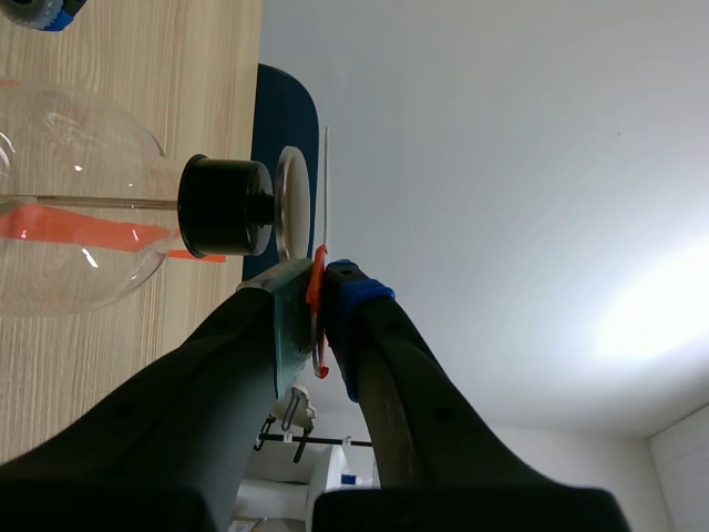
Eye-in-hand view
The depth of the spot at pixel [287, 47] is 100.8 centimeters.
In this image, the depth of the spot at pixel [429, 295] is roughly 160.4 centimeters.
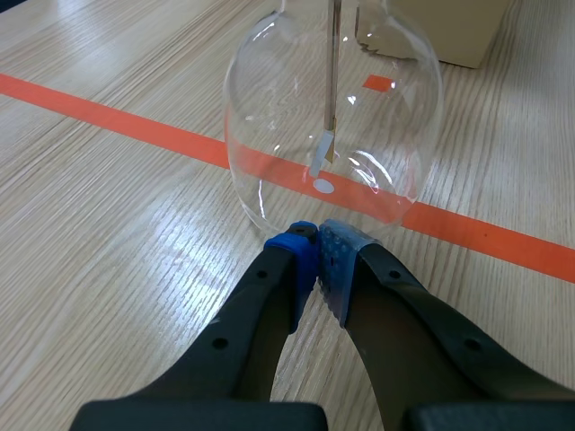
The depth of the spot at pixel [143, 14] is 34.1 centimeters.
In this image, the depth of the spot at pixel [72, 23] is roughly 33.6 centimeters.
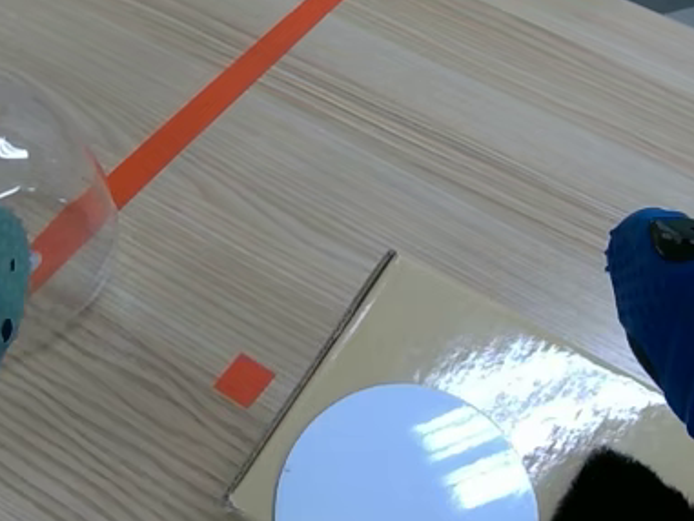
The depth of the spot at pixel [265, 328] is 33.4 centimeters.
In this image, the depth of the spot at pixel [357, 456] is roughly 19.8 centimeters.
